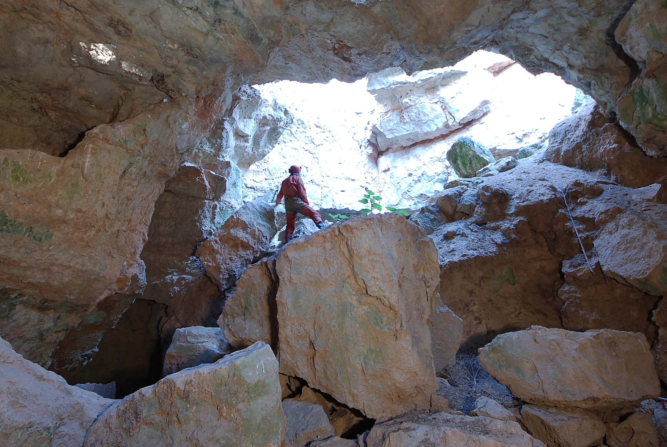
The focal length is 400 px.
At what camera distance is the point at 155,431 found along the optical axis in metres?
2.68

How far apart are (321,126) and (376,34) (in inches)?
315

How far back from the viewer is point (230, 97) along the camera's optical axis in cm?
589

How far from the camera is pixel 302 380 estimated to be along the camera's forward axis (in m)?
3.64

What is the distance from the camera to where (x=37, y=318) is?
14.8 ft

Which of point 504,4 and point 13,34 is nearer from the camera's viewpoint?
point 13,34

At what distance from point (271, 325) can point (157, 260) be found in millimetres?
3435

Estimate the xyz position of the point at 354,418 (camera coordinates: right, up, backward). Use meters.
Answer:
(0.18, -1.58, -3.45)

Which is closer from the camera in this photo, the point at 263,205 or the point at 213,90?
the point at 213,90

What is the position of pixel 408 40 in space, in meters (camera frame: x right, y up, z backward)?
(1.00, 2.44, -5.07)

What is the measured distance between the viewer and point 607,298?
4.67 meters

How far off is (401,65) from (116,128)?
387 centimetres

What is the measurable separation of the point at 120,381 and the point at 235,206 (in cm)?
318

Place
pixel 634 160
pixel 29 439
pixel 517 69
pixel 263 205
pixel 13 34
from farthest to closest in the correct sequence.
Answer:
pixel 517 69 → pixel 263 205 → pixel 634 160 → pixel 13 34 → pixel 29 439

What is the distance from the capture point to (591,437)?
3100 millimetres

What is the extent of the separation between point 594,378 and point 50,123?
5667mm

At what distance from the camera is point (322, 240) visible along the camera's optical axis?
319 centimetres

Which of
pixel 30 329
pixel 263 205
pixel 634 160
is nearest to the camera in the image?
pixel 30 329

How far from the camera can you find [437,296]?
389 centimetres

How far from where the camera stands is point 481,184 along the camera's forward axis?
6292 mm

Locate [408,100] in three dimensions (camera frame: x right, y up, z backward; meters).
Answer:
(2.58, 4.27, -13.31)

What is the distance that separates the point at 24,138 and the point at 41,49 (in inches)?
40.7

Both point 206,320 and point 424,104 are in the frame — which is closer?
point 206,320
